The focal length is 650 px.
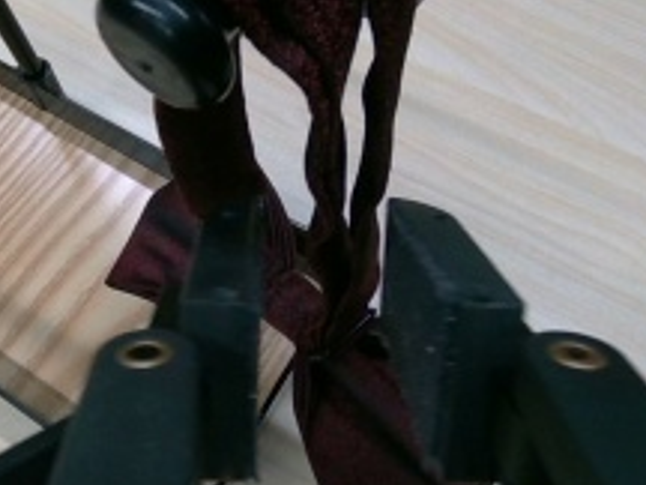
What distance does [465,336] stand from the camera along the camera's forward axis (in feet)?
0.250

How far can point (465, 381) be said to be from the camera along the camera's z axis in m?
0.079

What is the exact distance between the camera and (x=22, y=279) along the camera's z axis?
0.229 metres

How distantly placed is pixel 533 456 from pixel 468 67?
243 millimetres

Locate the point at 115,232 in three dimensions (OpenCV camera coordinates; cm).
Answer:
(-7.8, -0.4, 23.9)

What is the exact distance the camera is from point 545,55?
0.968ft

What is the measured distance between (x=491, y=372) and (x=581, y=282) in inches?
7.45

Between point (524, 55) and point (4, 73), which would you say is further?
point (524, 55)

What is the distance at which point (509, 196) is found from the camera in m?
0.265

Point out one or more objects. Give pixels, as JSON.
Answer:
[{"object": "round black knob", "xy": [162, 37]}, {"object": "bow tie", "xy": [354, 483]}]

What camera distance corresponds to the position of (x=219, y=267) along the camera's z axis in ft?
0.265

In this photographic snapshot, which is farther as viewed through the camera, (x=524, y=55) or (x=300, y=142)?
(x=524, y=55)

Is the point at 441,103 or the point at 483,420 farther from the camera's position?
the point at 441,103

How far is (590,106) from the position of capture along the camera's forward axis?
285 millimetres

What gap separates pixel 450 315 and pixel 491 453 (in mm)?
20

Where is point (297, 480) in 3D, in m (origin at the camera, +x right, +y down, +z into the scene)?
(-0.009, 0.077, 0.216)

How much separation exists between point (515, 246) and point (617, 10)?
0.137 m

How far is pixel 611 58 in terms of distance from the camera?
297 millimetres
